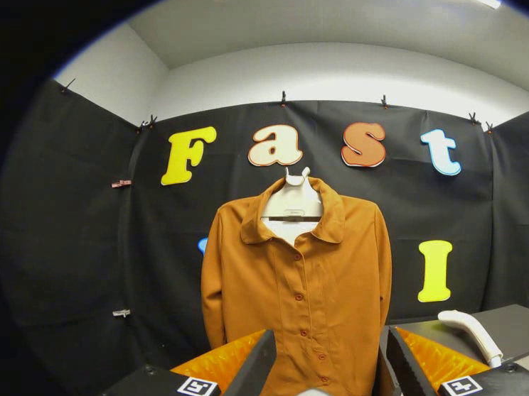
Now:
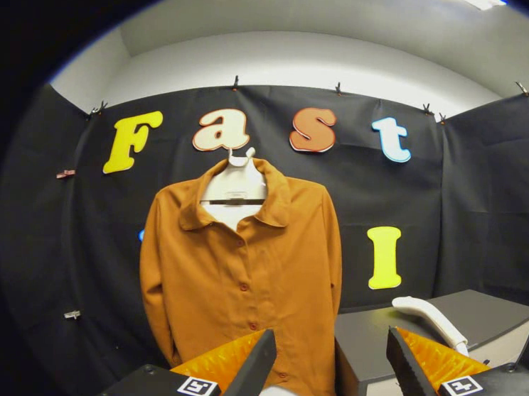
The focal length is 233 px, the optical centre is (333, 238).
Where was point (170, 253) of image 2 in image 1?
[231, 263]
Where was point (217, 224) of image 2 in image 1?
[277, 239]
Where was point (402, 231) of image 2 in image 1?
[453, 244]
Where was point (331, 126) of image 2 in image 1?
[381, 141]
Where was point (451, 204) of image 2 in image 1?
[502, 216]
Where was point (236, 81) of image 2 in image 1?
[283, 96]
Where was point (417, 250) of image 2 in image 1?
[467, 264]
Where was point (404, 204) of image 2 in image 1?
[455, 217]
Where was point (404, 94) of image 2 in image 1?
[450, 104]
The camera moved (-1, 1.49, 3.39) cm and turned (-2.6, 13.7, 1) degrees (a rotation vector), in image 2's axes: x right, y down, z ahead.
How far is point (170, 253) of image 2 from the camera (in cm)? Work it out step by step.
Match in image 1: (231, 263)
Lens distortion: too large to triangulate
Estimated depth ≈ 36.7 cm
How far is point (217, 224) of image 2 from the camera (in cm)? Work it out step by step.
Match in image 1: (277, 239)
Lens distortion: too large to triangulate
Estimated depth ≈ 39.4 cm
